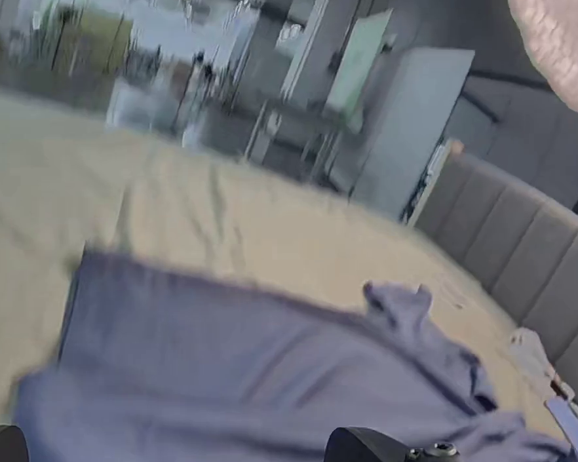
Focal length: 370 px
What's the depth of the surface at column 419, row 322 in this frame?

I'd estimate 24.6 inches.

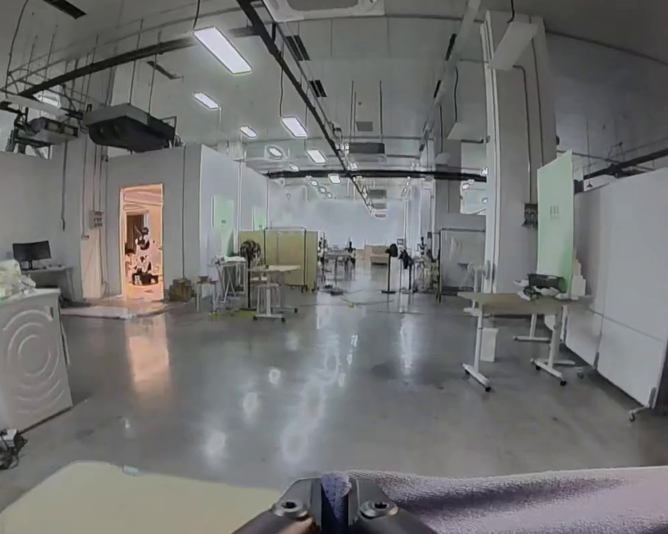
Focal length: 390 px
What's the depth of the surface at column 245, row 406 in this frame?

I'd estimate 100.6 inches.

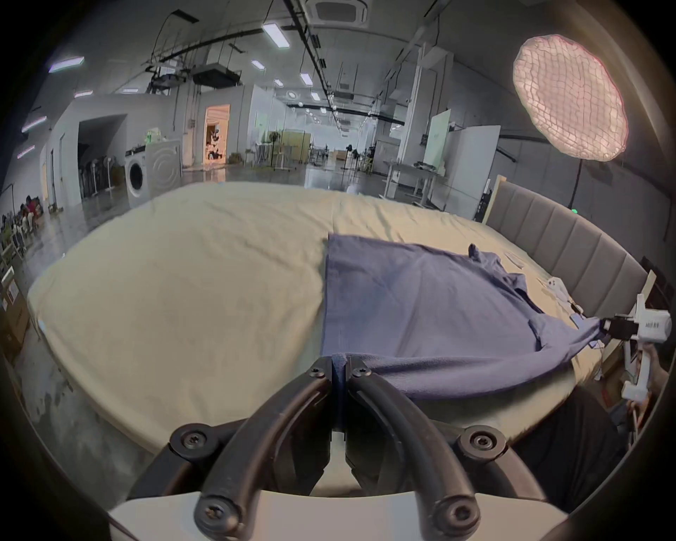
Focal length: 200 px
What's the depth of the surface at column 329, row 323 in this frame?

I'd estimate 10.1 inches.

